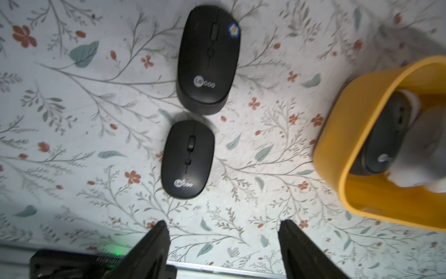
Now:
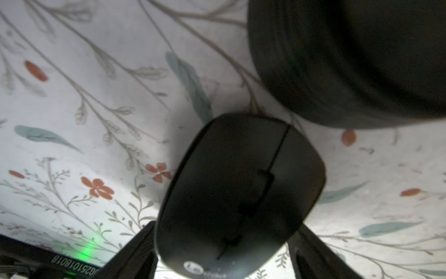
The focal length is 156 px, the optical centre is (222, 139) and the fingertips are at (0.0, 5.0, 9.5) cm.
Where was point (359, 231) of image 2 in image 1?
[255, 159]
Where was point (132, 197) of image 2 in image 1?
[150, 177]
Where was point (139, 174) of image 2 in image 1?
[152, 160]
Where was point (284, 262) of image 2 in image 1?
[237, 195]
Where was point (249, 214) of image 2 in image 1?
[191, 151]
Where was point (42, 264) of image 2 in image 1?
[91, 263]
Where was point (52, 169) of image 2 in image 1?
[110, 172]
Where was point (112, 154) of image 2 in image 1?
[140, 154]
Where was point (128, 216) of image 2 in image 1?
[148, 192]
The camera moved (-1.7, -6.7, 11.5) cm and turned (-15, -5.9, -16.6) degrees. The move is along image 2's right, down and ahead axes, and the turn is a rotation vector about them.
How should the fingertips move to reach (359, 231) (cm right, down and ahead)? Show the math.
Same point in image 1: (255, 159)
Lens distortion: small
Without the rotation = (255, 159) rotated by (15, 5.9, 16.6) degrees = (270, 130)
Parallax in y = 130 - 231 = -101 px
Pixels from centre = 130 - 139 = -9 px
Depth = (focal length * move down - pixels from centre * move ahead) / parallax = (156 * (-6.7) - (-9) * 11.5) / (-101) = (-1045.2 - (-103.5)) / (-101) = -941.7 / (-101) = 9.3 cm
Right of the camera ≈ 8.2 cm
Down from the camera ≈ 5.2 cm
Offset = (right, down, depth) - fingertips = (8.2, 5.2, 9.3) - (0.0, 5.0, 9.5) = (8.2, 0.2, -0.2) cm
Between the fingers? no
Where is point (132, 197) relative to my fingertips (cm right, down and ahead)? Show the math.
Same point in image 1: (150, 177)
Lens distortion: small
Without the rotation = (150, 177) rotated by (15, 5.9, 16.6) degrees = (168, 117)
Parallax in y = 117 - 197 = -80 px
Pixels from centre = 117 - 139 = -22 px
Depth = (focal length * move down - pixels from centre * move ahead) / parallax = (156 * (-6.7) - (-22) * 11.5) / (-80) = (-1045.2 - (-253)) / (-80) = -792.2 / (-80) = 9.9 cm
Right of the camera ≈ -5.7 cm
Down from the camera ≈ 3.5 cm
Offset = (right, down, depth) - fingertips = (-5.7, 3.5, 9.9) - (0.0, 5.0, 9.5) = (-5.7, -1.5, 0.4) cm
Between the fingers? no
